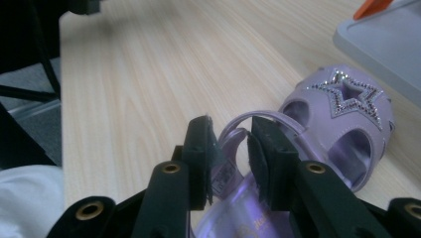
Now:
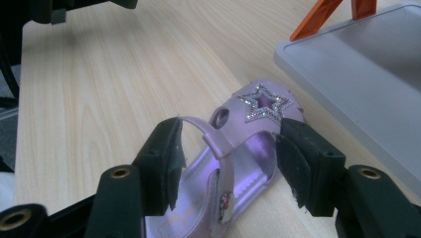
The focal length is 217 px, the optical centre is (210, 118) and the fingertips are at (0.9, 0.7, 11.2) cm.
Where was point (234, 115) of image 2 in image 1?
[316, 109]
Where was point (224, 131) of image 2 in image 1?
[312, 129]
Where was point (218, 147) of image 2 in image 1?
[314, 149]
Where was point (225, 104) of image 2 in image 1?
[298, 95]
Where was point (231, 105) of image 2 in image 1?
[308, 96]
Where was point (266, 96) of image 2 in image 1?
[349, 85]
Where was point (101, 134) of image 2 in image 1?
[147, 129]
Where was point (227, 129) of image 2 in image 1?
[313, 126]
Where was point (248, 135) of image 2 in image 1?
[340, 133]
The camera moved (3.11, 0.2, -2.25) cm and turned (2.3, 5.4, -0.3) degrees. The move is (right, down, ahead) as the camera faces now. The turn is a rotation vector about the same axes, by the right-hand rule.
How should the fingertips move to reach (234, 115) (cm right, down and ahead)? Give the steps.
In image 1: (316, 109)
Lens distortion: small
Without the rotation = (316, 109) rotated by (-2.3, -5.4, 0.3) degrees = (292, 118)
Parallax in x = 292 - 234 = 58 px
Pixels from centre = 292 - 210 = 82 px
Depth = (focal length * move right - pixels from centre * move ahead) / parallax = (217 * 3.11 - 82 * (-2.25)) / 58 = (674.87 - (-184.5)) / 58 = 859.37 / 58 = 14.8 cm
Right of the camera = (x - centre x) * depth / focal length = (234 - 210) * 14.8 / 217 = 1.6 cm
Down from the camera = (y - centre y) * depth / focal length = (115 - 118) * 14.8 / 217 = -0.2 cm
Offset = (right, down, depth) - fingertips = (1.6, -0.2, 14.8) - (0.9, 0.7, 11.2) = (0.7, -0.9, 3.6) cm
Between the fingers? no
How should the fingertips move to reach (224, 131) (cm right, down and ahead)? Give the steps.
In image 1: (312, 129)
Lens distortion: small
Without the rotation = (312, 129) rotated by (-2.3, -5.4, 0.3) degrees = (288, 138)
Parallax in x = 288 - 224 = 64 px
Pixels from centre = 288 - 210 = 78 px
Depth = (focal length * move right - pixels from centre * move ahead) / parallax = (217 * 3.11 - 78 * (-2.25)) / 64 = (674.87 - (-175.5)) / 64 = 850.37 / 64 = 13.3 cm
Right of the camera = (x - centre x) * depth / focal length = (224 - 210) * 13.3 / 217 = 0.9 cm
Down from the camera = (y - centre y) * depth / focal length = (131 - 118) * 13.3 / 217 = 0.8 cm
Offset = (right, down, depth) - fingertips = (0.9, 0.8, 13.3) - (0.9, 0.7, 11.2) = (0.0, 0.1, 2.1) cm
Between the fingers? no
